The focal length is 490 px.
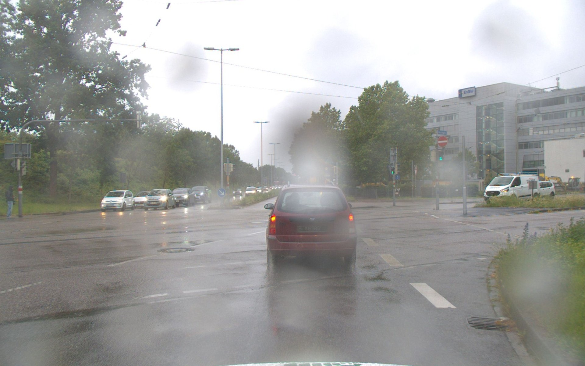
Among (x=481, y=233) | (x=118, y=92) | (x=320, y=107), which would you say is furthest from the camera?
(x=320, y=107)

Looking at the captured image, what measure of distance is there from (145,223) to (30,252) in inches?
356

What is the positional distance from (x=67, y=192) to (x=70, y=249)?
145 feet

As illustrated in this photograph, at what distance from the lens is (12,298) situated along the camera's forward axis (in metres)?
6.92

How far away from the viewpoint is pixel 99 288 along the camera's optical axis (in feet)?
24.5

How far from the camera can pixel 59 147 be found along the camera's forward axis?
44.2 meters

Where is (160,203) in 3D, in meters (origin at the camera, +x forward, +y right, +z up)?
(36.11, -10.03, -1.65)

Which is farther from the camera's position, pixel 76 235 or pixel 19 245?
pixel 76 235

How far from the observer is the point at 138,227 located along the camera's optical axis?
18692mm

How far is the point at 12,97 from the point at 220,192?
1026 inches

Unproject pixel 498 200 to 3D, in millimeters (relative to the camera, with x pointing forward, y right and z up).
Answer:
(29585, 12089, -1192)

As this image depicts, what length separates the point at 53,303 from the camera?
663cm

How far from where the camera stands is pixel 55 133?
152 feet

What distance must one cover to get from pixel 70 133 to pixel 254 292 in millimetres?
37433

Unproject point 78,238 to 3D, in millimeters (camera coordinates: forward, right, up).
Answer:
(14630, -6500, -1657)

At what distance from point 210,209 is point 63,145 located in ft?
66.5

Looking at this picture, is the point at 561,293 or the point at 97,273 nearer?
the point at 561,293

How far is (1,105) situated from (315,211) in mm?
49203

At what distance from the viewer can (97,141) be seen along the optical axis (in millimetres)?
41951

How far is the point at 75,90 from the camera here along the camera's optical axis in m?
41.8

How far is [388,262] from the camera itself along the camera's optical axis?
31.3 feet

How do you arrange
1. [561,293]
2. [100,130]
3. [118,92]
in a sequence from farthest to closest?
[118,92] → [100,130] → [561,293]
